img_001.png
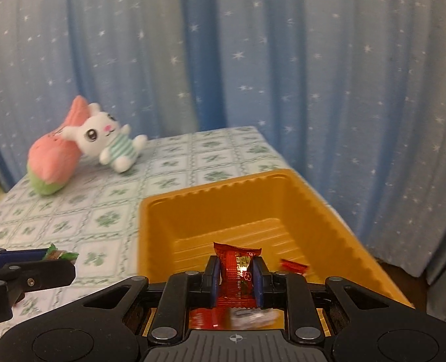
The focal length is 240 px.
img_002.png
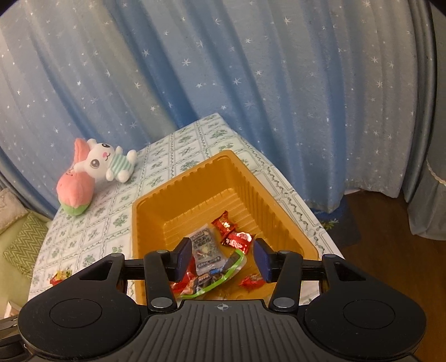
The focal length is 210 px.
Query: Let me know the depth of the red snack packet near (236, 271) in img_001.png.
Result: Approximately 0.123 m.
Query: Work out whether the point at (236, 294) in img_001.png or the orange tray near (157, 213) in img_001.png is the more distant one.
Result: The orange tray near (157, 213) in img_001.png.
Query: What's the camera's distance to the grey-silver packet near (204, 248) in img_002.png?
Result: Approximately 0.290 m.
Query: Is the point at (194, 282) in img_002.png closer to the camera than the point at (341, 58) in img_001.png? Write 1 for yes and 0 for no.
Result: 1
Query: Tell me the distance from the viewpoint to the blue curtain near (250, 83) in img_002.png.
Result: Approximately 0.694 m.
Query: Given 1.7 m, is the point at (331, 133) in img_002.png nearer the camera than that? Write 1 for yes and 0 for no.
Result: 1
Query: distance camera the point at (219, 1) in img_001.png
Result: Approximately 0.570 m.
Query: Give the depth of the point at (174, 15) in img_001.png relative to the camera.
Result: Approximately 0.532 m.
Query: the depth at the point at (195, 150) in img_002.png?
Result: Approximately 0.554 m.
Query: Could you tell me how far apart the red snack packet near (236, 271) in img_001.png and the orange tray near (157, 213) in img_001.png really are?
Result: Approximately 0.208 m.
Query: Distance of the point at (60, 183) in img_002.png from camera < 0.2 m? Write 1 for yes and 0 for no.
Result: 0
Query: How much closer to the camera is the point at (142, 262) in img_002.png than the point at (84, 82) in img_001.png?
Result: 0.689 m.
